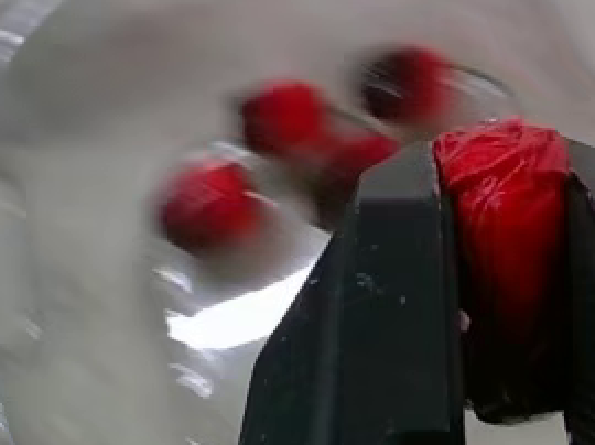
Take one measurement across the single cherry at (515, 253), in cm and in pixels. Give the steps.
True size ≈ 2.8 cm
Edges: (497, 121), (537, 413)
Size in the image = √((537 − 497)² + (413 − 121)²) = 295 px
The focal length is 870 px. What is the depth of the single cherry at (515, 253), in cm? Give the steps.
Distance from the camera = focal length × true size / size in the image = 870 × 2.8 / 295 = 8.3 cm
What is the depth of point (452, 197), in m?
0.080
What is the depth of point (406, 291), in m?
0.066
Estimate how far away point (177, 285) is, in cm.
27.9
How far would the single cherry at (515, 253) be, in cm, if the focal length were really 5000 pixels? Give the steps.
Distance from the camera = focal length × true size / size in the image = 5000 × 2.8 / 295 = 47.5 cm
